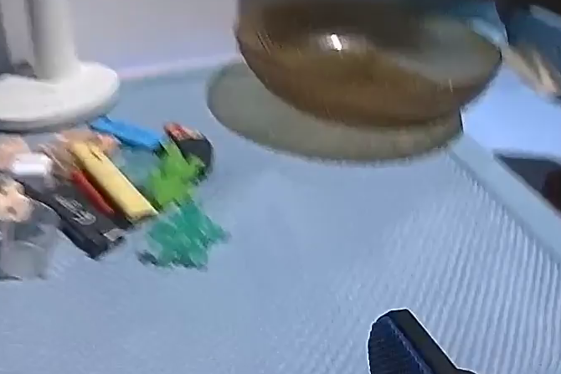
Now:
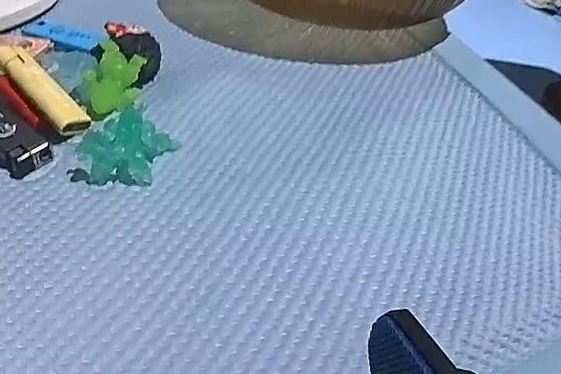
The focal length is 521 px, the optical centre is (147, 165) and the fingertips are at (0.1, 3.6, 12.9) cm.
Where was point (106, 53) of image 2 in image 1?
[167, 152]
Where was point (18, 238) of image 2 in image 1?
[95, 306]
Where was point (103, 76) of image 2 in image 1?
[166, 173]
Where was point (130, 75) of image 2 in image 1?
[188, 173]
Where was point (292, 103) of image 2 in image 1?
[325, 197]
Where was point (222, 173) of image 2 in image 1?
[265, 258]
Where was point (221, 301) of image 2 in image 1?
[263, 360]
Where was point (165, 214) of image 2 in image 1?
[219, 291]
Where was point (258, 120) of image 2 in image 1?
[296, 213]
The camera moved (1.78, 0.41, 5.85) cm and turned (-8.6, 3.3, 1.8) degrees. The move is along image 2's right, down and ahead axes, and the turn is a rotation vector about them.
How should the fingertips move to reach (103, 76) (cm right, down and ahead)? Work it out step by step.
Same point in image 1: (166, 173)
Lens distortion: small
Corrected for the turn = (166, 173) rotated by (8.6, -3.3, -1.8) degrees = (135, 94)
Parallax in x = 135 - 103 = 32 px
Pixels from centre = 135 - 147 = -12 px
Depth = (focal length * move right - pixels from centre * move ahead) / parallax = (521 * 1.78 - (-12) * 5.85) / 32 = (927.38 - (-70.2)) / 32 = 997.58 / 32 = 31.2 cm
Right of the camera = (x - centre x) * depth / focal length = (103 - 147) * 31.2 / 521 = -2.6 cm
Down from the camera = (y - centre y) * depth / focal length = (76 - 165) * 31.2 / 521 = -5.3 cm
Offset = (right, down, depth) - fingertips = (-2.6, -5.3, 31.2) - (0.1, 3.6, 12.9) = (-2.7, -8.9, 18.3) cm
Between the fingers? no
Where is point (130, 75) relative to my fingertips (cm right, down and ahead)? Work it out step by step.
Same point in image 1: (188, 173)
Lens distortion: small
Corrected for the turn = (188, 173) rotated by (8.6, -3.3, -1.8) degrees = (157, 94)
Parallax in x = 157 - 130 = 27 px
Pixels from centre = 157 - 147 = 10 px
Depth = (focal length * move right - pixels from centre * move ahead) / parallax = (521 * 1.78 - 10 * 5.85) / 27 = (927.38 - 58.5) / 27 = 868.88 / 27 = 32.2 cm
Right of the camera = (x - centre x) * depth / focal length = (130 - 147) * 32.2 / 521 = -1.1 cm
Down from the camera = (y - centre y) * depth / focal length = (75 - 165) * 32.2 / 521 = -5.6 cm
Offset = (right, down, depth) - fingertips = (-1.1, -5.6, 32.2) - (0.1, 3.6, 12.9) = (-1.2, -9.2, 19.3) cm
Between the fingers? no
